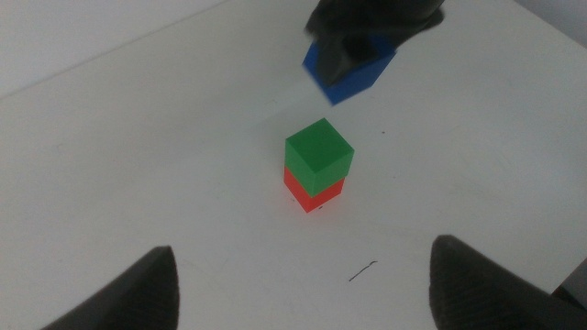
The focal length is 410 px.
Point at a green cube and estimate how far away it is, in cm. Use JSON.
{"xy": [318, 151], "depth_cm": 40.4}
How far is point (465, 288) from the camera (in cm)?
9.7
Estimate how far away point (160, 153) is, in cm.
52.2
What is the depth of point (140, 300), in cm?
9.3
